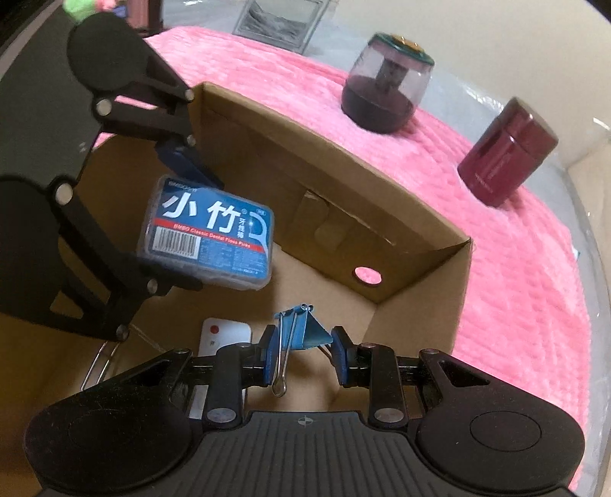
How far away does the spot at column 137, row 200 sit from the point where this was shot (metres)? 0.174
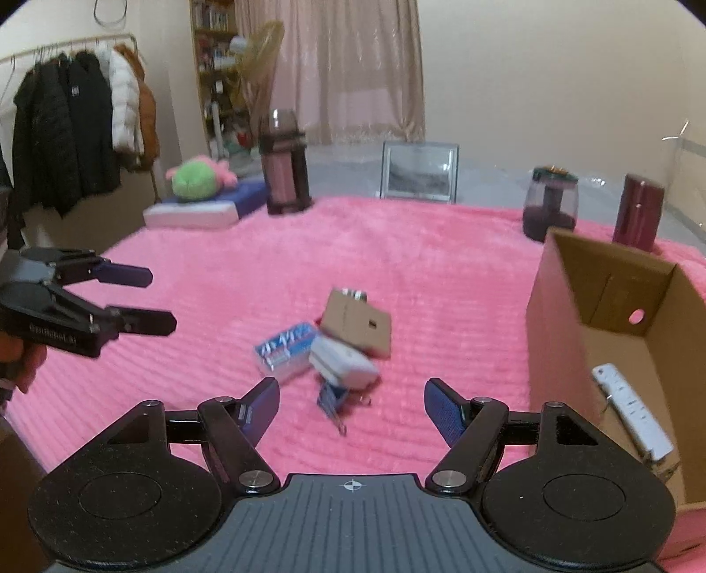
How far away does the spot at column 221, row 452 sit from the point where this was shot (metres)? 0.064
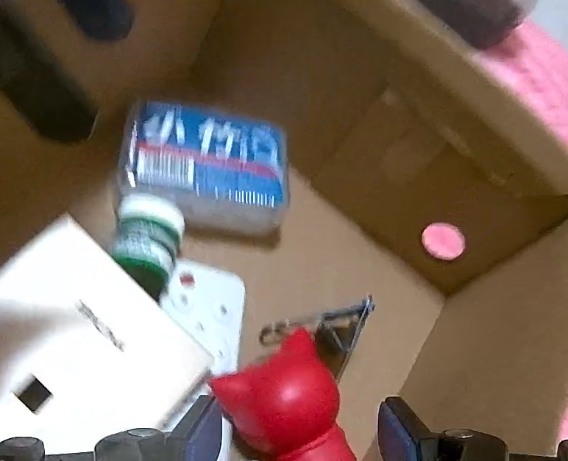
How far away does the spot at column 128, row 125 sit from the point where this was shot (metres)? 0.255
